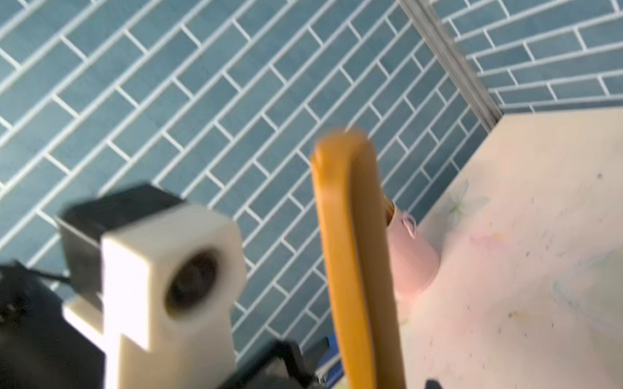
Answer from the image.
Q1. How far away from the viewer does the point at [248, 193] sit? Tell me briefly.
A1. About 64.4 cm from the camera.

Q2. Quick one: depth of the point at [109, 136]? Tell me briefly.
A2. About 58.0 cm.

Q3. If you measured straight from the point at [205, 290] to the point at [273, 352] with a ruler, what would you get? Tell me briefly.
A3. Close to 5.5 cm.

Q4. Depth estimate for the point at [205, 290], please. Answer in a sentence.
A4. It's about 11.7 cm away.

